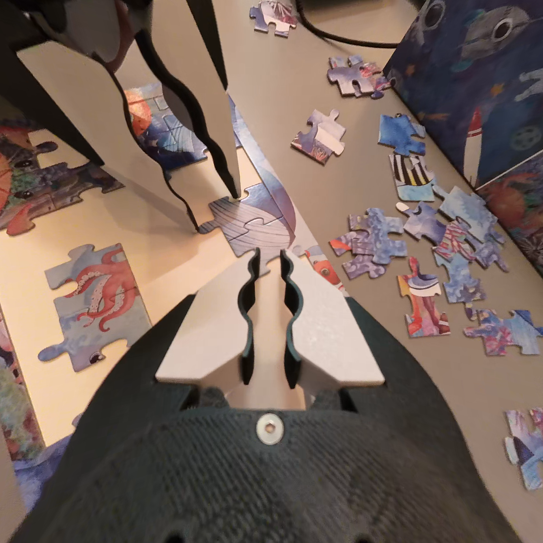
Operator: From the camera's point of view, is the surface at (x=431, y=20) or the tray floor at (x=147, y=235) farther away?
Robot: The surface at (x=431, y=20).
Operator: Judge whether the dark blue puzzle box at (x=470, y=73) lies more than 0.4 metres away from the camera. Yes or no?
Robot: No.
